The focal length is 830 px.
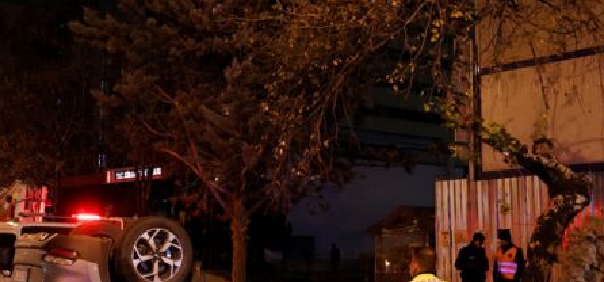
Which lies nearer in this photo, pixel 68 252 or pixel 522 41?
pixel 68 252

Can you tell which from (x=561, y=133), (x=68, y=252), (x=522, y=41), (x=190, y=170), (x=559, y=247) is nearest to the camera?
(x=68, y=252)

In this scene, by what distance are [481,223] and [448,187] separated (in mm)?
970

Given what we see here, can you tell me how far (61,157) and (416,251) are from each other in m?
19.0

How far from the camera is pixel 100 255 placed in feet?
18.1

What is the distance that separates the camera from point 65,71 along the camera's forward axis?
2370 centimetres

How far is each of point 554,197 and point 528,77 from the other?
15.5 feet

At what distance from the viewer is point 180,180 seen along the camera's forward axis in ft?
62.6

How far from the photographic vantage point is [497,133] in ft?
31.2

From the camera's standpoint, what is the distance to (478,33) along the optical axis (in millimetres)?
13746

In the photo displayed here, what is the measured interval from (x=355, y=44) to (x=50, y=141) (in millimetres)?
14600

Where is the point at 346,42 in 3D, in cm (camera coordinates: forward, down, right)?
(1056, -124, 55)

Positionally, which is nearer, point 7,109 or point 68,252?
point 68,252

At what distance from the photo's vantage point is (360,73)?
13126mm

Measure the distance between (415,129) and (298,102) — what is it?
50216 mm

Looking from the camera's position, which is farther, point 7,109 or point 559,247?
point 7,109

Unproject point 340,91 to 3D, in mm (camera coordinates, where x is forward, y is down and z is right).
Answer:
(11330, -670, 521)

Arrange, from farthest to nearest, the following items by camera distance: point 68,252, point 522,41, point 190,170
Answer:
point 190,170
point 522,41
point 68,252

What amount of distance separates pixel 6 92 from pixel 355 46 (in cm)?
1543

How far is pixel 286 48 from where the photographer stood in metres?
10.8

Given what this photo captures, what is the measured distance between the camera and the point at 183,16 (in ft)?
51.8

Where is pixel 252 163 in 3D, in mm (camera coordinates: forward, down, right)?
(14111, 382, -846)

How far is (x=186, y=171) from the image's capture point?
17679 millimetres
